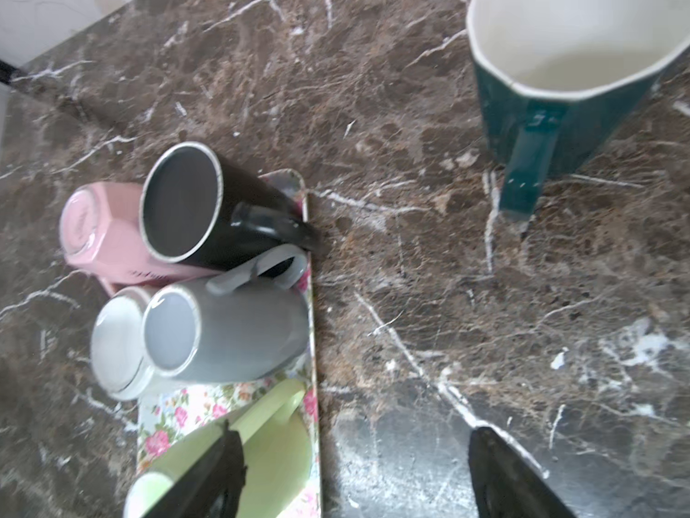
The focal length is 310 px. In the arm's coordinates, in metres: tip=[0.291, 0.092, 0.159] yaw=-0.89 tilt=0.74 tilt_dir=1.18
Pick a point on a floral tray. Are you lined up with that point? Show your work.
Floral tray: pixel (172, 414)
Where the gripper would land if it went straight down: (435, 373)
Error right in the picture ≈ -0.270 m
Error up in the picture ≈ -0.052 m
Picture right, in the arm's axes = (cos(yaw), sin(yaw)) = (cos(-0.89), sin(-0.89)) = (0.629, -0.777)
Picture up, in the arm's axes = (-sin(yaw), cos(yaw)) = (0.777, 0.629)
Move = error right × picture right + error up × picture up = -0.270 × (0.629, -0.777) + (-0.052) × (0.777, 0.629) = (-0.210, 0.177) m
Target = tip + move = (0.291, 0.092) + (-0.210, 0.177) = (0.081, 0.269) m
Length of the move = √((-0.210)² + 0.177²) = 0.275 m
Lined up (within 0.02 m)? 0.275 ≥ 0.02, so no
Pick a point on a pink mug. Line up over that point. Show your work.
Pink mug: pixel (102, 243)
Where the gripper would land if it went straight down: (435, 373)
Error right in the picture ≈ -0.213 m
Error up in the picture ≈ 0.088 m
Picture right, in the arm's axes = (cos(yaw), sin(yaw)) = (cos(-0.89), sin(-0.89)) = (0.629, -0.777)
Picture up, in the arm's axes = (-sin(yaw), cos(yaw)) = (0.777, 0.629)
Move = error right × picture right + error up × picture up = -0.213 × (0.629, -0.777) + 0.088 × (0.777, 0.629) = (-0.066, 0.221) m
Target = tip + move = (0.291, 0.092) + (-0.066, 0.221) = (0.225, 0.313) m
Length of the move = √((-0.066)² + 0.221²) = 0.231 m
Already lined up (within 0.02 m)? 0.231 ≥ 0.02, so no
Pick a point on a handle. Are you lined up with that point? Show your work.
Handle: pixel (537, 138)
Where the gripper would land if it went straight down: (435, 373)
Error right in the picture ≈ 0.064 m
Error up in the picture ≈ 0.106 m
Picture right, in the arm's axes = (cos(yaw), sin(yaw)) = (cos(-0.89), sin(-0.89)) = (0.629, -0.777)
Picture up, in the arm's axes = (-sin(yaw), cos(yaw)) = (0.777, 0.629)
Move = error right × picture right + error up × picture up = 0.064 × (0.629, -0.777) + 0.106 × (0.777, 0.629) = (0.123, 0.017) m
Target = tip + move = (0.291, 0.092) + (0.123, 0.017) = (0.414, 0.109) m
Length of the move = √(0.123² + 0.017²) = 0.124 m
Lined up (within 0.02 m)? 0.124 ≥ 0.02, so no
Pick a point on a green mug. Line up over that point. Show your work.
Green mug: pixel (267, 498)
Where the gripper would land if it went straight down: (435, 373)
Error right in the picture ≈ -0.106 m
Error up in the picture ≈ -0.075 m
Picture right, in the arm's axes = (cos(yaw), sin(yaw)) = (cos(-0.89), sin(-0.89)) = (0.629, -0.777)
Picture up, in the arm's axes = (-sin(yaw), cos(yaw)) = (0.777, 0.629)
Move = error right × picture right + error up × picture up = -0.106 × (0.629, -0.777) + (-0.075) × (0.777, 0.629) = (-0.125, 0.035) m
Target = tip + move = (0.291, 0.092) + (-0.125, 0.035) = (0.166, 0.127) m
Length of the move = √((-0.125)² + 0.035²) = 0.130 m
Already lined up (within 0.02 m)? 0.130 ≥ 0.02, so no
